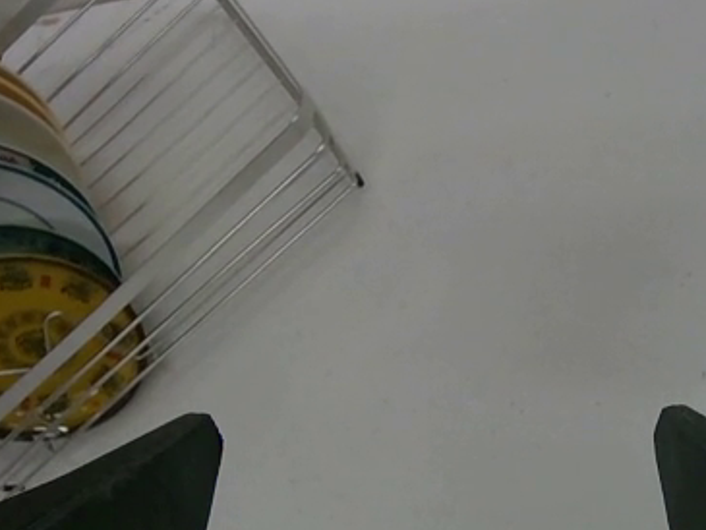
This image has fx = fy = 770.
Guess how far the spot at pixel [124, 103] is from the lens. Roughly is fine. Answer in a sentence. The spot at pixel [124, 103] sits 73 centimeters from the camera.
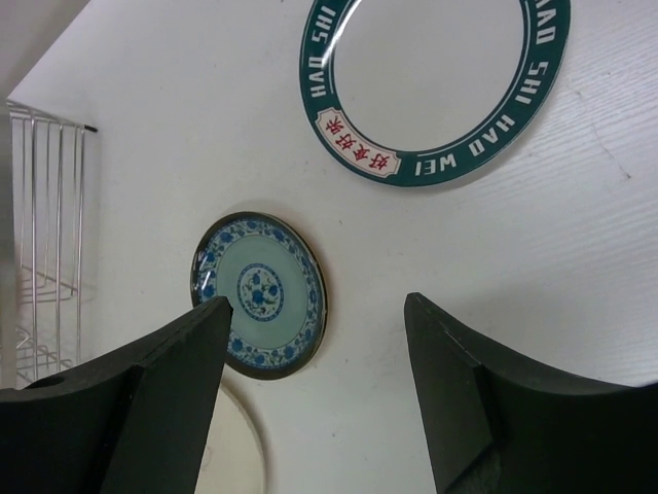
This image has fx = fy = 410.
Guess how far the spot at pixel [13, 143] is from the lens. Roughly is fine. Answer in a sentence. The spot at pixel [13, 143] sits 56 centimeters from the camera.
